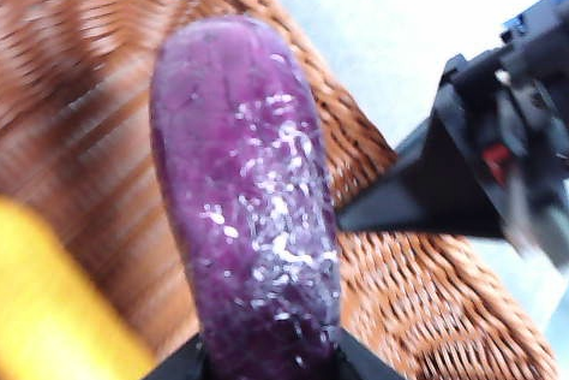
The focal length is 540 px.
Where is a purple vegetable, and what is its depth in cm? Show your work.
Location: (234, 125)
Endpoints: (191, 284), (336, 258)
Span in pixels = √((336 - 191)² + (284 - 258)²) = 147 px
Physical span ≈ 3.0 cm
Depth = focal length × physical span / span in pixels = 540 × 3.0 / 147 = 11.0 cm
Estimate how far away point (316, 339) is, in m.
0.11
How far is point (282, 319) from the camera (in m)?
0.11
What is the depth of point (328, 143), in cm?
27.6
